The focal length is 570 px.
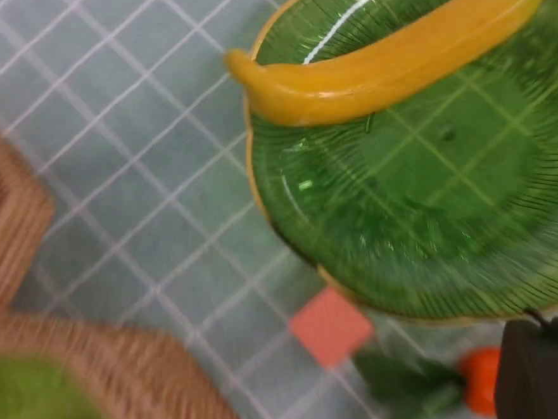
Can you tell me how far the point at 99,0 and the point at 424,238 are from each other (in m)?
0.28

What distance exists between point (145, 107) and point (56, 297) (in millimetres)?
134

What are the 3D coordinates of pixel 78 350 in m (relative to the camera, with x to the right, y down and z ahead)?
(-0.086, 0.061, 0.253)

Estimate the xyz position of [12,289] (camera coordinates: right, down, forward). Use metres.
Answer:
(-0.127, 0.038, 0.284)

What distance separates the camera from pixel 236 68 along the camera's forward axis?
0.30 m

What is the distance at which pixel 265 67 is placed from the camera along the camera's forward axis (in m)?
0.30

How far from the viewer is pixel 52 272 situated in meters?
0.37

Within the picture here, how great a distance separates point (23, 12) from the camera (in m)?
0.42

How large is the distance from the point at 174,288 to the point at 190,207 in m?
0.05

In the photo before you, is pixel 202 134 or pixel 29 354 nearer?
pixel 29 354

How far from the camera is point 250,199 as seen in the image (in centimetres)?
35.4

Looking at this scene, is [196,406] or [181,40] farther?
[181,40]

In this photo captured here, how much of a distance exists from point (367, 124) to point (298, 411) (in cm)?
17.4

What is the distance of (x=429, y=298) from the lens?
0.30 metres

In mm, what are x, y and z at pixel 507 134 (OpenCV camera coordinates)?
(134, -44, 329)

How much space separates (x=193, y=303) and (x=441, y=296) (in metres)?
0.15

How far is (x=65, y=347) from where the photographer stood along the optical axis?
251mm

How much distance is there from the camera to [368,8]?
331 mm

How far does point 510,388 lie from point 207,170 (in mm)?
282

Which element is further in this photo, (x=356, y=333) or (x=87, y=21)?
(x=87, y=21)

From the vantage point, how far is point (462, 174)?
0.33m
